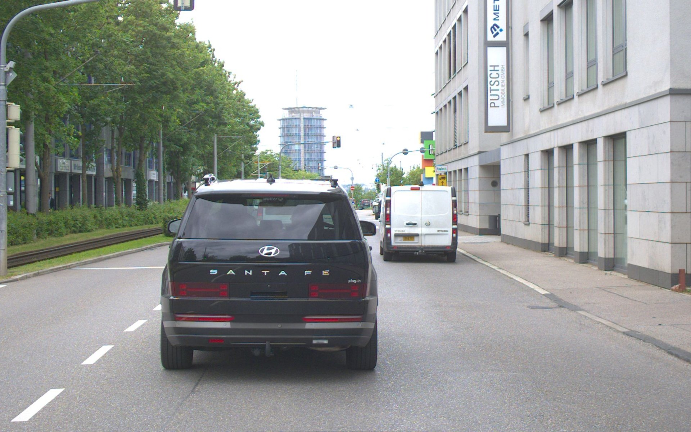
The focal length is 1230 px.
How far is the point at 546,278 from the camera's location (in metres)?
24.4

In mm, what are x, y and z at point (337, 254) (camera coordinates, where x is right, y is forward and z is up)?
(-48, 9670, -333)

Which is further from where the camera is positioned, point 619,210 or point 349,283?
point 619,210

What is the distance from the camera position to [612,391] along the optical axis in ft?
34.3

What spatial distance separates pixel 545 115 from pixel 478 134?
20166 mm

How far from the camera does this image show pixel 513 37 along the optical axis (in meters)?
39.2

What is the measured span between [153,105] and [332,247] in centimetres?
5633

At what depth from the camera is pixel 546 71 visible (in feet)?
114

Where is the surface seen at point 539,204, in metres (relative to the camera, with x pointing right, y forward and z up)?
(5.83, 36.67, 0.22)

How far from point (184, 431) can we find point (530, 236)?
1203 inches

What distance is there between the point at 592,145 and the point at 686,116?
25.9ft

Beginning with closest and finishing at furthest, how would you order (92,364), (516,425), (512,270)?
(516,425), (92,364), (512,270)

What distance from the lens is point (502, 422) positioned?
8858 millimetres

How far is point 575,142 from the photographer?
30.1m

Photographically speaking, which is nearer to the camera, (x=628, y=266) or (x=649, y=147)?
(x=649, y=147)

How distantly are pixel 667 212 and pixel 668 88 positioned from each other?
7.03ft

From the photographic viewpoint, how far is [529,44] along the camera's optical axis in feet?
124

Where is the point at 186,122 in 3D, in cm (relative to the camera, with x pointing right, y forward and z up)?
(-976, 7709, 552)

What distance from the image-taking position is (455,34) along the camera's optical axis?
65.3 meters

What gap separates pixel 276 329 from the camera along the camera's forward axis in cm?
959

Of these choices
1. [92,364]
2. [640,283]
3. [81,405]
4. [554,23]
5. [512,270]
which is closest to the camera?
[81,405]

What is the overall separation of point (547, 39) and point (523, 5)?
17.1 ft
